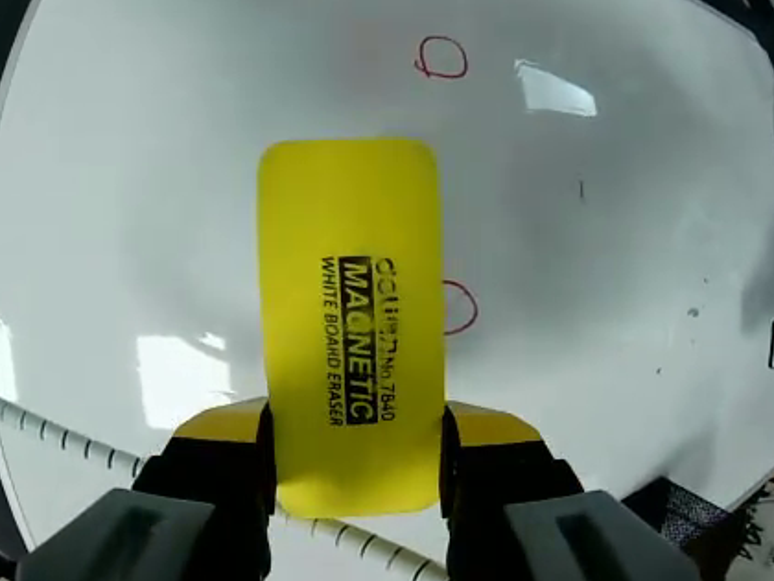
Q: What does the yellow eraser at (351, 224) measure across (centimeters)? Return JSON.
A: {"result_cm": 4.4}
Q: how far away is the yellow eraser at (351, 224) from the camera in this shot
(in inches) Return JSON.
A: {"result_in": 3.7}
